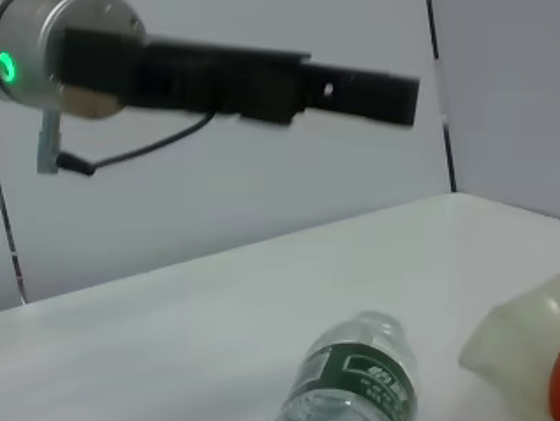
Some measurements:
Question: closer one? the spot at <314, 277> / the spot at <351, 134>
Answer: spot at <314, 277>

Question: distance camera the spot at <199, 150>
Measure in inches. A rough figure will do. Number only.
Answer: 36

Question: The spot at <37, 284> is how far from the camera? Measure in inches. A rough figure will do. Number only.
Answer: 36

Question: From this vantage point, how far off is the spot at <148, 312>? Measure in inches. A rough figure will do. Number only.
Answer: 32

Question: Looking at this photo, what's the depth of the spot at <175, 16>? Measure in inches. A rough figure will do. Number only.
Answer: 35

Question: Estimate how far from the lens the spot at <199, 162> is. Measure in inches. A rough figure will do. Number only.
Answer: 37

